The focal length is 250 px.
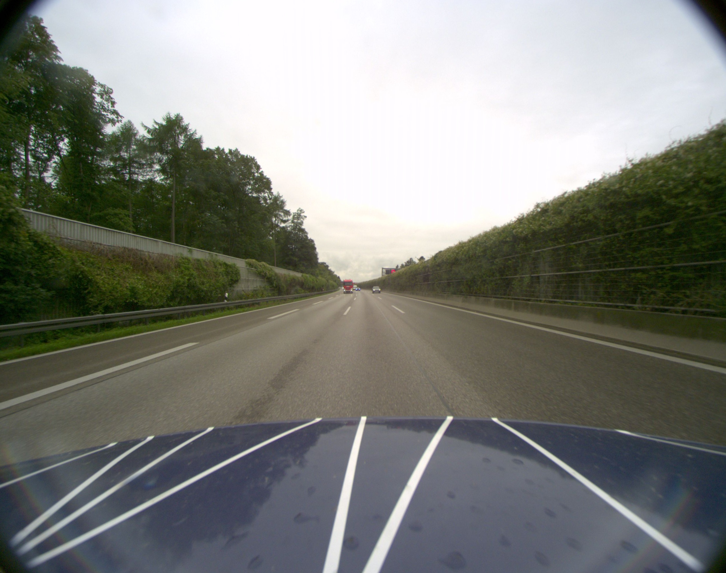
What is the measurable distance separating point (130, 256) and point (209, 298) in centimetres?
552

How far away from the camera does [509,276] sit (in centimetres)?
1286

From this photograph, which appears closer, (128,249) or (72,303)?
(72,303)

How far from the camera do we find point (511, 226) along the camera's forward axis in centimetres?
1193

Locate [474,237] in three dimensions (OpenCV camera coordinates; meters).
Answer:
(7.65, -3.62, 17.67)

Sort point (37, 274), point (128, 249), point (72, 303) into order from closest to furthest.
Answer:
point (37, 274), point (72, 303), point (128, 249)

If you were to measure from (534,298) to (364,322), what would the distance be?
752 cm

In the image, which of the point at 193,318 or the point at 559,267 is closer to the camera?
the point at 559,267

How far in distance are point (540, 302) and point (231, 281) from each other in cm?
1982

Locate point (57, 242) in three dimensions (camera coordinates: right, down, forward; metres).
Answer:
(-10.93, -1.68, 9.09)

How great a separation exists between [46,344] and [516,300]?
18619 millimetres

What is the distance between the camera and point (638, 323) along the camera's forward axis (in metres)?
6.07

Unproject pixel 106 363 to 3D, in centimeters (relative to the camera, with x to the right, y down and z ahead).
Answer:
(-634, 181, 627)

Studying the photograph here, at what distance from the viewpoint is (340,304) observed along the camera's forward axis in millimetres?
24813

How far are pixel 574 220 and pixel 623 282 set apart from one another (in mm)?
2607

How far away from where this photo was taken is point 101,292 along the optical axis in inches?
387

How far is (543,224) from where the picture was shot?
10.0 meters

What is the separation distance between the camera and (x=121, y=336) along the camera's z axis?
941cm

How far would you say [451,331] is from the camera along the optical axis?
9.02 meters

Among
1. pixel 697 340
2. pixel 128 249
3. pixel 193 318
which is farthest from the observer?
pixel 193 318

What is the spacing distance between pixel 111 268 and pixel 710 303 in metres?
18.1

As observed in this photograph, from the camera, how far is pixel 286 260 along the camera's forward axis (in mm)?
61277
